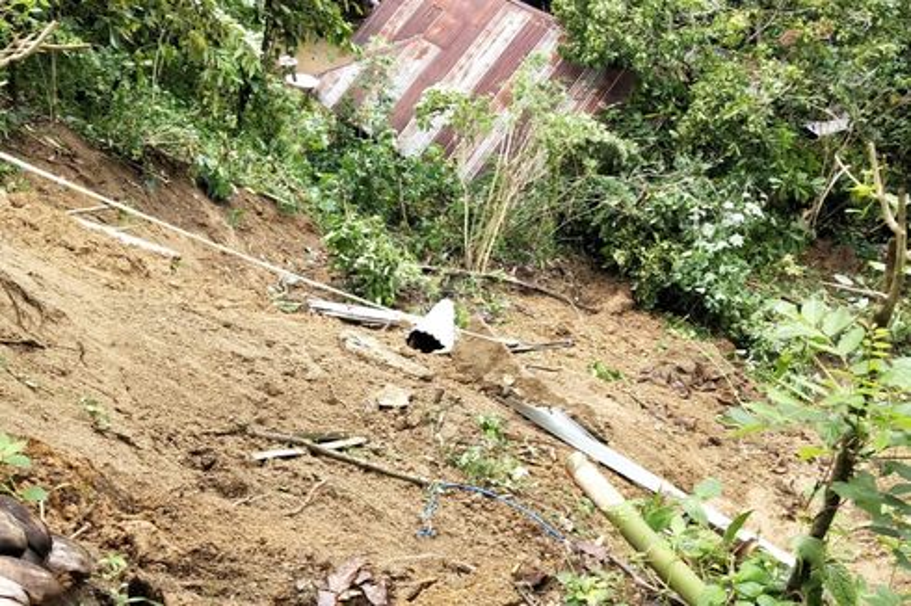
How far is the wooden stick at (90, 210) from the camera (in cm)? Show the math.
Opposite edges: (67, 213), (108, 206)
Real size ≈ 24.7 cm
Size in pixels = √((108 − 67)² + (213 − 206)²) = 42 px
Focal length ≈ 950 px
Distance from the camera = focal length × real size ÷ size in pixels = 950 × 24.7 ÷ 42 = 558.7 cm
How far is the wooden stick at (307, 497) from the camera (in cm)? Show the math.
Opposite edges: (326, 478), (289, 517)
Real size ≈ 20.8 cm
Size in pixels = √((326 − 289)² + (517 − 478)²) = 54 px
Distance from the camera = focal length × real size ÷ size in pixels = 950 × 20.8 ÷ 54 = 365.9 cm
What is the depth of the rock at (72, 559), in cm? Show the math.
Opposite edges: (47, 555), (94, 569)
Real size ≈ 12.2 cm
Size in pixels = √((94 − 47)² + (569 − 555)²) = 49 px
Distance from the camera = focal length × real size ÷ size in pixels = 950 × 12.2 ÷ 49 = 236.5 cm
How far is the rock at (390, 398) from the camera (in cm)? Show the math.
Opposite edges: (375, 397), (410, 397)
Real size ≈ 17.6 cm
Size in pixels = 410 − 375 = 35 px
Distance from the camera = focal length × real size ÷ size in pixels = 950 × 17.6 ÷ 35 = 477.7 cm
